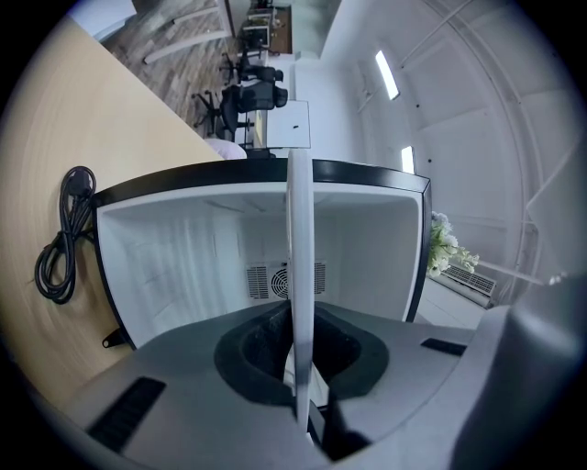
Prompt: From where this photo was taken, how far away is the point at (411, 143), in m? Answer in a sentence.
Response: Along the camera's viewing axis, the point at (411, 143) is 1.650 meters out.

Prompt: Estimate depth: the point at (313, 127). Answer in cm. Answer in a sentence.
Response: Seen from the camera, the point at (313, 127) lies at a depth of 244.7 centimeters.

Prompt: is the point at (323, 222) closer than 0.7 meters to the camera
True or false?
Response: True

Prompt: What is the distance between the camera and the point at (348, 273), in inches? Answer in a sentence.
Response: The distance from the camera to the point at (348, 273) is 11.8 inches.

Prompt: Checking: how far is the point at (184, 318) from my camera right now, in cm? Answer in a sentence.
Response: Relative to the camera, the point at (184, 318) sits at a depth of 24.4 centimeters.

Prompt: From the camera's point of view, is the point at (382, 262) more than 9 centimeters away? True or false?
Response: True

